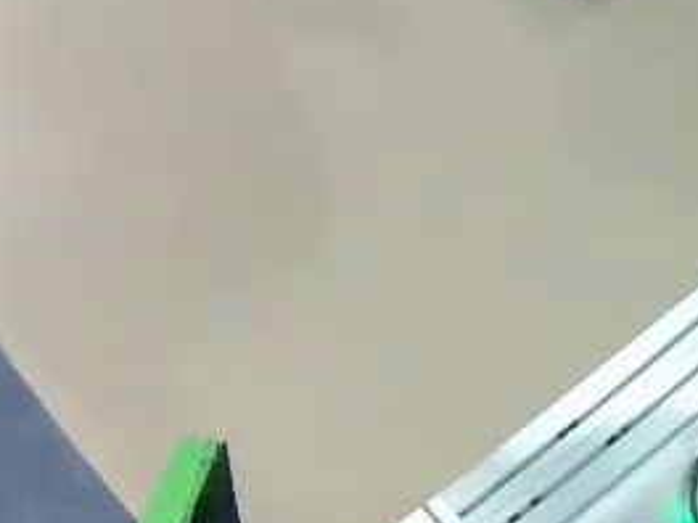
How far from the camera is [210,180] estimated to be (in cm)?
60.8

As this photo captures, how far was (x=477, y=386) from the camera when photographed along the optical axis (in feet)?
1.960

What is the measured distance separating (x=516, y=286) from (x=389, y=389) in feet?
0.339

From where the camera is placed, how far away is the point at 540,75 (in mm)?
579

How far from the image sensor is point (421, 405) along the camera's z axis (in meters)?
0.602

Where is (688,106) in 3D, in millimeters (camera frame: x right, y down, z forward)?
(212, -97, 570)

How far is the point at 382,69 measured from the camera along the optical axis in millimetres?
590

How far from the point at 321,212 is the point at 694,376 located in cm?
33.3

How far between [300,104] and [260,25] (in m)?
0.057

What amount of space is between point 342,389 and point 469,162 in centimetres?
16.4

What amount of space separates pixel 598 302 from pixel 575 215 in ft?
0.187

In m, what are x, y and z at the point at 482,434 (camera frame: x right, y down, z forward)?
(0.083, 0.111, 0.599)

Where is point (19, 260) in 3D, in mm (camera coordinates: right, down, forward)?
(-224, 1, 626)

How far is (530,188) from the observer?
585 mm

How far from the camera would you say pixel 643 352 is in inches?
28.36

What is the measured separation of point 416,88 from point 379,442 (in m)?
0.225

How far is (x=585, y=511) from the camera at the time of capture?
2.412 feet

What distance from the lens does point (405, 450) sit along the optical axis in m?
0.606
